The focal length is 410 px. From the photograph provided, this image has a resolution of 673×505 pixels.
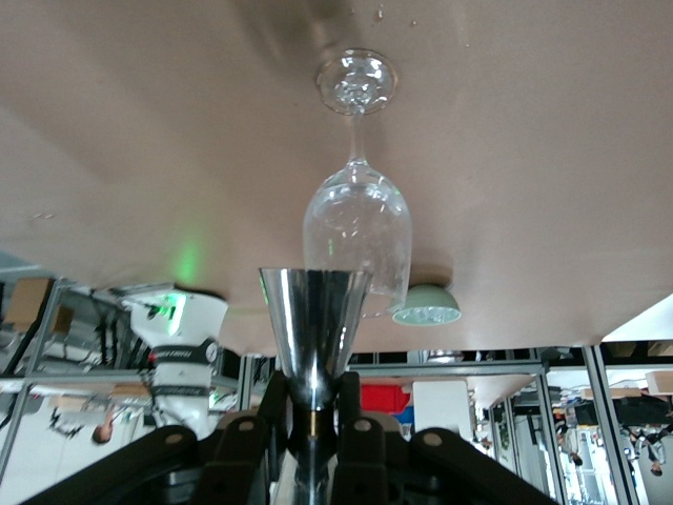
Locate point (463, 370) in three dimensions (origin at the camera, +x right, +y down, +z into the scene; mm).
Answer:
(599, 552, 1973)

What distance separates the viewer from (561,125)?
0.389m

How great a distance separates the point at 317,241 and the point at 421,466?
0.194 m

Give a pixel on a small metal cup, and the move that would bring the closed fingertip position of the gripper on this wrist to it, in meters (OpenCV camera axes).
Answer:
(313, 317), offset (0.002, -0.043, -0.030)

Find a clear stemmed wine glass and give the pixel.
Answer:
[358,225]

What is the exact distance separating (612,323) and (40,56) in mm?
1255

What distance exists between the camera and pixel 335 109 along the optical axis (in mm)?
370

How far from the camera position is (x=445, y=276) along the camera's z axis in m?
0.759

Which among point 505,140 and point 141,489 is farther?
point 505,140

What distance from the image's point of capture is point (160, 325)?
824mm

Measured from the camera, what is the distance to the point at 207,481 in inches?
3.47

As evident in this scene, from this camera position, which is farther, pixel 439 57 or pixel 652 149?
pixel 652 149

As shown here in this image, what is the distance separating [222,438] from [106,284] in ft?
2.736

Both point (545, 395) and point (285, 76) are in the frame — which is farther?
point (545, 395)

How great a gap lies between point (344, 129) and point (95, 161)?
281 millimetres

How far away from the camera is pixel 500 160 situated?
1.444 feet

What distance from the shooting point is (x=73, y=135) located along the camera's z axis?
409 millimetres

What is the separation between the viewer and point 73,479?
9.4 centimetres

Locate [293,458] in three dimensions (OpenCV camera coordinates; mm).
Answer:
(-16, 69, 139)
